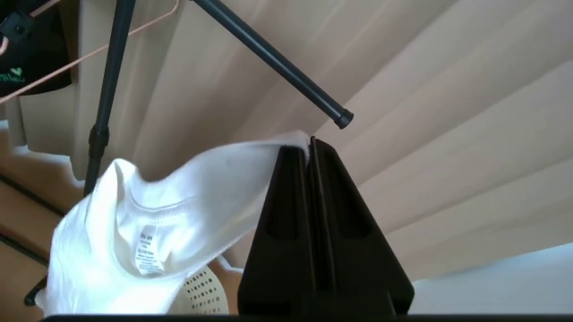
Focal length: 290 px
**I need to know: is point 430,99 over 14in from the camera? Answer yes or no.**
Yes.

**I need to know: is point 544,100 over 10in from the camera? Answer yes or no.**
Yes.

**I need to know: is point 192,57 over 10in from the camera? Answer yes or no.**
Yes.

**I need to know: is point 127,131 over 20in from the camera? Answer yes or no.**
Yes.

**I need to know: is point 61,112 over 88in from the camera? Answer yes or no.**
No.

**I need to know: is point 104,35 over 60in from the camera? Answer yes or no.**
No.

